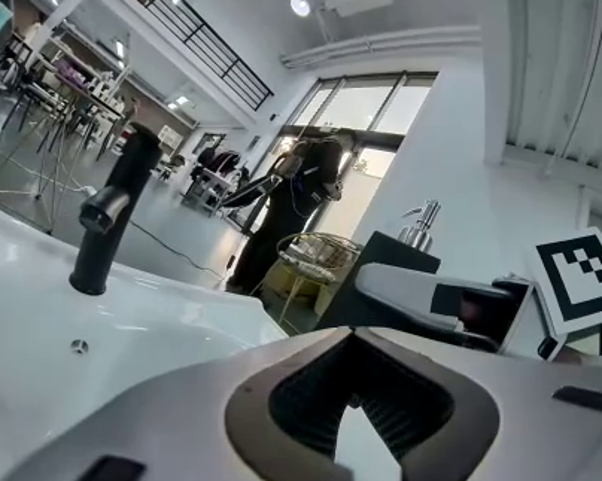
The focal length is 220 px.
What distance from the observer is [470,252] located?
5.853 ft

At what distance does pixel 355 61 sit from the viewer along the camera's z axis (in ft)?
12.660

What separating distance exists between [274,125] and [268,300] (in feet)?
14.313

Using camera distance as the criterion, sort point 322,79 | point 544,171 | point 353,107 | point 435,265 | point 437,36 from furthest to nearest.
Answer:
point 322,79
point 353,107
point 437,36
point 544,171
point 435,265

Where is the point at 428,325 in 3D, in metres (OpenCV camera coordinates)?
(0.077, 0.056, 0.124)

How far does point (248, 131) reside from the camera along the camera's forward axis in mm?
5443

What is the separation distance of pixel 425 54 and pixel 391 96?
105.0 cm

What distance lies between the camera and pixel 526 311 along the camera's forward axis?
87 millimetres

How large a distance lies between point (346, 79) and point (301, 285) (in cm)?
478.3

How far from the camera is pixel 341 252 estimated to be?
7.581 feet

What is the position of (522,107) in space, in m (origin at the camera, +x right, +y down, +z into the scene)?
(1.925, -1.172, 1.184)

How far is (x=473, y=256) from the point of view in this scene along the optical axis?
1.757 metres

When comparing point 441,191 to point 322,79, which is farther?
point 322,79

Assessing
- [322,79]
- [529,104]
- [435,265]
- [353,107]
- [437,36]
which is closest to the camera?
[435,265]

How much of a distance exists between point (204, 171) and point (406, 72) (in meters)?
4.369

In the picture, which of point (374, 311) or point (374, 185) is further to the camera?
point (374, 185)

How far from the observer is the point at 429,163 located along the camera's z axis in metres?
2.287

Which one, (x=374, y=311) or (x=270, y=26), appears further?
(x=270, y=26)

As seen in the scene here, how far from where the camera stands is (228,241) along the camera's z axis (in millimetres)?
3187

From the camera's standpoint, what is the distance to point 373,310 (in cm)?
15.7

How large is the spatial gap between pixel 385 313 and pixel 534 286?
0.100 m

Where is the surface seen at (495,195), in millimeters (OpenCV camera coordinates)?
(1948, -423, 1717)

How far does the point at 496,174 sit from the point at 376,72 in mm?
3600
